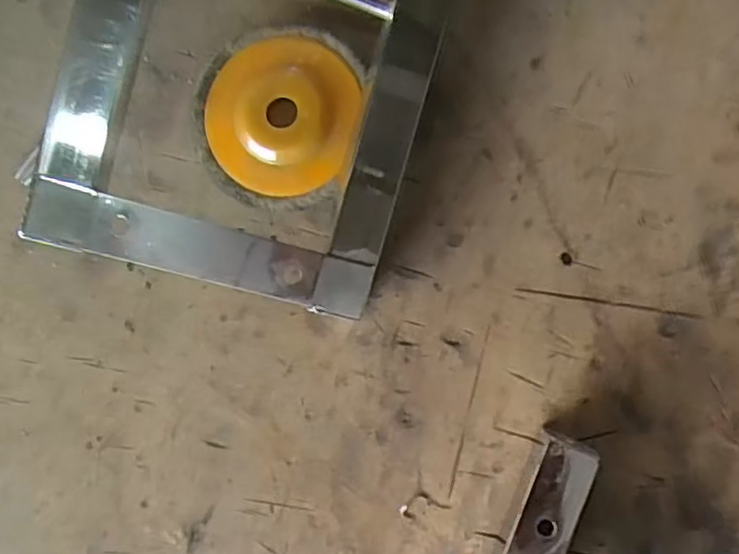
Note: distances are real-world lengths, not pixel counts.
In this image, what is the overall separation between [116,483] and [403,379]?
160mm

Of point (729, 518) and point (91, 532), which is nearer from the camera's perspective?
point (729, 518)

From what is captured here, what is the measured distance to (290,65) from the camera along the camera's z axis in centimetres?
32.4

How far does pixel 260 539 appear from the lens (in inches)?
12.92

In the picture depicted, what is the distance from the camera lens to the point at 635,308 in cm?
31.5

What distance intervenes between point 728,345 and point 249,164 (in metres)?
0.250

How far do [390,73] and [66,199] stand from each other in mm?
164

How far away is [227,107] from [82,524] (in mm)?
230

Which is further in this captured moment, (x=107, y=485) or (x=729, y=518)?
(x=107, y=485)

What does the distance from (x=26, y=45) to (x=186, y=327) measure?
0.187 metres

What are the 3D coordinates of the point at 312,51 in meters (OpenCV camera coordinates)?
(-0.029, -0.114, 0.324)

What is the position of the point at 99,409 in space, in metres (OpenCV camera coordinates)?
(-0.144, 0.070, 0.342)

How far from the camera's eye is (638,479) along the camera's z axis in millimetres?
308

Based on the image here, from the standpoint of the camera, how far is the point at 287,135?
0.324 meters

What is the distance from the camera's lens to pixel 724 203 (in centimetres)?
31.4

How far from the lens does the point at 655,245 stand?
1.035 ft

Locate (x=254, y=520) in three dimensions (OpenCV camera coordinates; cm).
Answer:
(-5.9, 12.5, 33.0)

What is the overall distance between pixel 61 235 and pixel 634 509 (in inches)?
11.48

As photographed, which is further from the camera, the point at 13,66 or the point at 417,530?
the point at 13,66

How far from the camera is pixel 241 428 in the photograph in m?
0.334

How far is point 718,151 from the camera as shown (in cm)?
31.6
